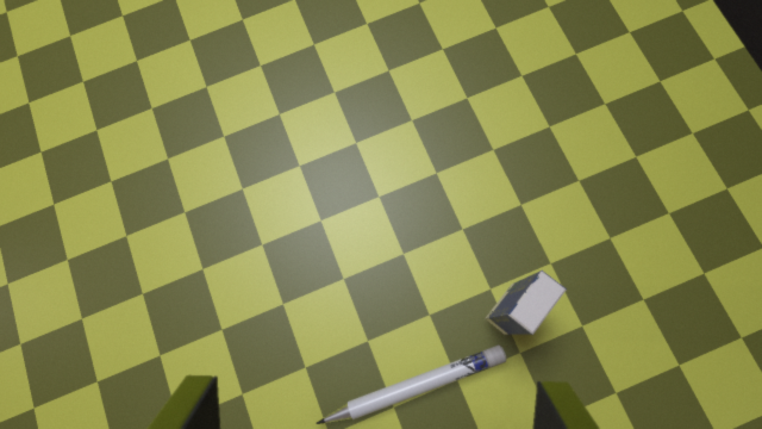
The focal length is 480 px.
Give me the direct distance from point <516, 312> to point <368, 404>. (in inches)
3.9 inches
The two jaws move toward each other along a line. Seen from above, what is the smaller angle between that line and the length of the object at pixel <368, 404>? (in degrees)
21 degrees
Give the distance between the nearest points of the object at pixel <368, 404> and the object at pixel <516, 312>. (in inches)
0.3 inches
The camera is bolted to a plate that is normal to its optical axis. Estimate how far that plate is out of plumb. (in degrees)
76 degrees
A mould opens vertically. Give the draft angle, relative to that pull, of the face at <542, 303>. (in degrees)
90 degrees
